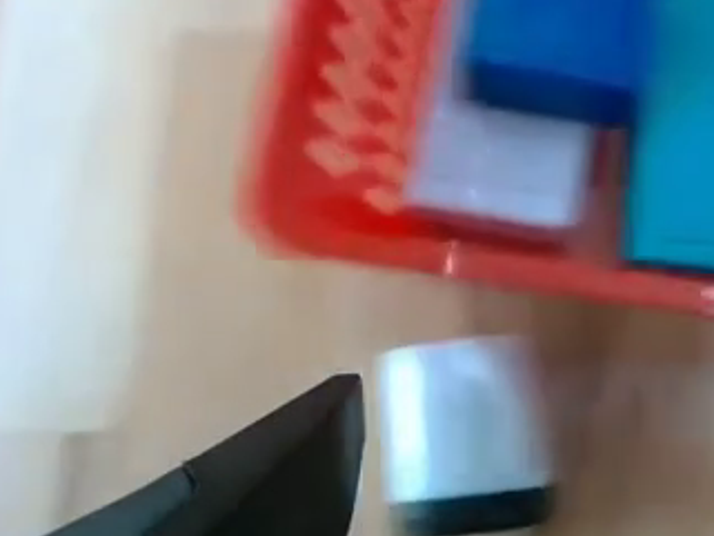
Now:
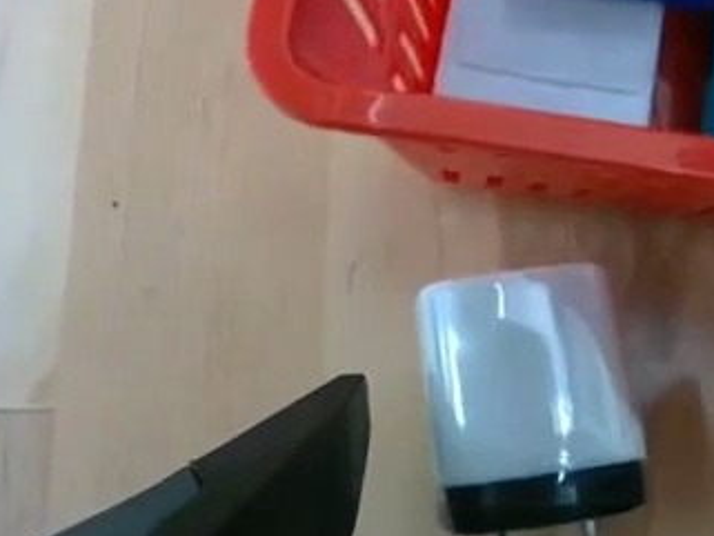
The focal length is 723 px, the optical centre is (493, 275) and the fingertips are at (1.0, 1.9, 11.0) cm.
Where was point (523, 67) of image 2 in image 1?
[473, 177]
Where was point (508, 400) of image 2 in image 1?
[449, 439]
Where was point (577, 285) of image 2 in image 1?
[510, 352]
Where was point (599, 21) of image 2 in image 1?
[534, 137]
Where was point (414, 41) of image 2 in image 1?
[385, 155]
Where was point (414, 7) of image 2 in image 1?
[390, 132]
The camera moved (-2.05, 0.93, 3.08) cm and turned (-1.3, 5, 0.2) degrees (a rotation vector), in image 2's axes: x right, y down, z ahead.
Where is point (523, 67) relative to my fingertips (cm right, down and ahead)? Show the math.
Match in image 1: (473, 177)
Lens distortion: small
Without the rotation = (473, 177) rotated by (1.3, -5, -0.2) degrees = (409, 160)
Parallax in x = 409 - 523 = -114 px
Pixels from centre = 409 - 493 = -84 px
Depth = (focal length × move right - pixels from centre × move ahead) / parallax = (723 × (-2.05) - (-84) × 3.08) / (-114) = (-1482.15 - (-258.72)) / (-114) = -1223.43 / (-114) = 10.7 cm
Right of the camera = (x - centre x) × depth / focal length = (523 - 493) × 10.7 / 723 = 0.4 cm
Down from the camera = (y - centre y) × depth / focal length = (67 - 275) × 10.7 / 723 = -3.1 cm
From the fingertips = (right, down, depth) - fingertips = (0.4, -3.1, 10.7) - (1.0, 1.9, 11.0) = (-0.6, -5.0, -0.3) cm
Would the fingertips close on that exact spot? no
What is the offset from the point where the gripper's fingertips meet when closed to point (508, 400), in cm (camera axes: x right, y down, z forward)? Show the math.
Match in image 1: (449, 439)
Lens distortion: small
Without the rotation = (449, 439) rotated by (1.3, -5, -0.2) degrees = (386, 424)
Parallax in x = 386 - 508 = -122 px
Pixels from centre = 386 - 493 = -107 px
Depth = (focal length × move right - pixels from centre × move ahead) / parallax = (723 × (-2.05) - (-107) × 3.08) / (-122) = (-1482.15 - (-329.56)) / (-122) = -1152.59 / (-122) = 9.4 cm
Right of the camera = (x - centre x) × depth / focal length = (508 - 493) × 9.4 / 723 = 0.2 cm
Down from the camera = (y - centre y) × depth / focal length = (400 - 275) × 9.4 / 723 = 1.6 cm
From the fingertips = (right, down, depth) - fingertips = (0.2, 1.6, 9.4) - (1.0, 1.9, 11.0) = (-0.8, -0.3, -1.6) cm
Would the fingertips close on that exact spot? yes
